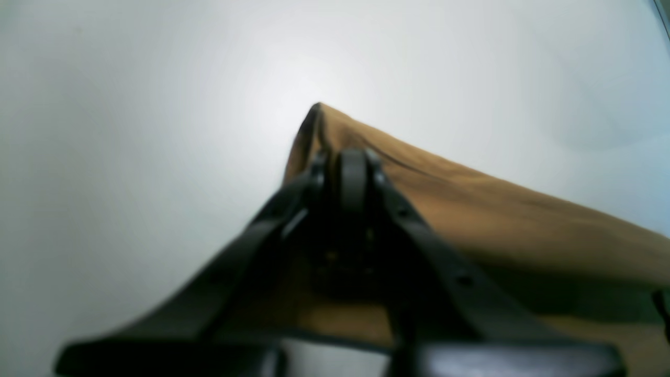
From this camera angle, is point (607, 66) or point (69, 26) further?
point (607, 66)

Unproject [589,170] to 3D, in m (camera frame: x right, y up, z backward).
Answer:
(0.236, 0.020, -0.267)

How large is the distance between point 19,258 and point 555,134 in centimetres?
38.0

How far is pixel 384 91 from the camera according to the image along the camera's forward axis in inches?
8.28

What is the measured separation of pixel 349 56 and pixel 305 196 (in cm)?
14.9

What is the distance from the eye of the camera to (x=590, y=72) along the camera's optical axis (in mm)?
306

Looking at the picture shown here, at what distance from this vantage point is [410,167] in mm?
181

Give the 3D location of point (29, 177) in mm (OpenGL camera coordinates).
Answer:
(-147, 6, -132)

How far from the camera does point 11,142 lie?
0.434ft

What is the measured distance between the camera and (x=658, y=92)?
0.349 meters

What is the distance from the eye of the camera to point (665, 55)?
0.380 meters

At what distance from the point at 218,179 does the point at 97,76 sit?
8.4cm

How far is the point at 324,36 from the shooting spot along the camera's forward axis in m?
0.204

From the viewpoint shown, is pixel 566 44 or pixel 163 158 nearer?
pixel 163 158

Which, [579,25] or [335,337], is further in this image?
[579,25]

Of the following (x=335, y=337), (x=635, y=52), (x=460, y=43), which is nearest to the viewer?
(x=335, y=337)

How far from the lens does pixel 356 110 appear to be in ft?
0.651

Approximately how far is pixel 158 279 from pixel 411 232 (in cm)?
13.0

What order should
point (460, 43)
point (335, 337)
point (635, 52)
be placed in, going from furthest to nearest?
point (635, 52), point (460, 43), point (335, 337)

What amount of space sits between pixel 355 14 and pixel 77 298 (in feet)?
0.803

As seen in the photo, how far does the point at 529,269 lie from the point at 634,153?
9.54 inches

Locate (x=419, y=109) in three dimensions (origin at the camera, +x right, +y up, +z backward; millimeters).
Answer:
(60, 63, -217)

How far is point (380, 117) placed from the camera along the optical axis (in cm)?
20.3
